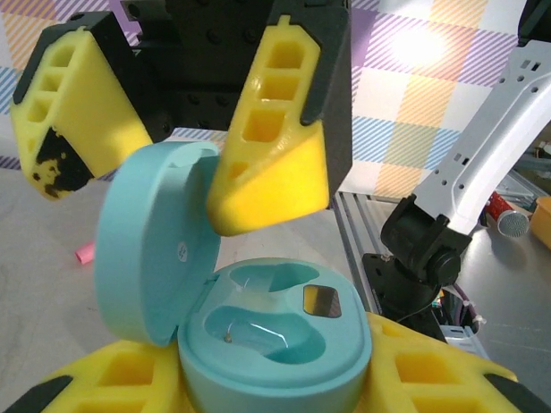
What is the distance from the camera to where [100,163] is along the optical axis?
0.471 ft

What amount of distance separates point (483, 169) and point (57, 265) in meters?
0.511

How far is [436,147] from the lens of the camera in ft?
2.311

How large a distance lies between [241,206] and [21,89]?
0.345ft

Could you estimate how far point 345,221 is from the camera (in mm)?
646

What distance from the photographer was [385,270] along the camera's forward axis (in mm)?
493

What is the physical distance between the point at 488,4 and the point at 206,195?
0.706m

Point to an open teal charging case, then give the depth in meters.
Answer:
(278, 339), 0.072 meters

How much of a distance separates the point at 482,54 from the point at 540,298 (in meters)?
0.424

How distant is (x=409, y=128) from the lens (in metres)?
0.683

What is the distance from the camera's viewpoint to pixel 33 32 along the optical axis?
587 millimetres

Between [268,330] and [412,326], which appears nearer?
[268,330]

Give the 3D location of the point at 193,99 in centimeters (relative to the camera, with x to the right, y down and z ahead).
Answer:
(-4.0, -5.3, 17.3)

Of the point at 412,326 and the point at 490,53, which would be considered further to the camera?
the point at 490,53

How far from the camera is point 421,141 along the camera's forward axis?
698 millimetres

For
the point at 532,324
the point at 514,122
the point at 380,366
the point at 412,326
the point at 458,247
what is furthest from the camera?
the point at 532,324

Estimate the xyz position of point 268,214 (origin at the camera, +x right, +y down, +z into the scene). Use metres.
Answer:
(-0.002, 0.002, 0.101)

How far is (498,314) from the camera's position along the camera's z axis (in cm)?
49.0
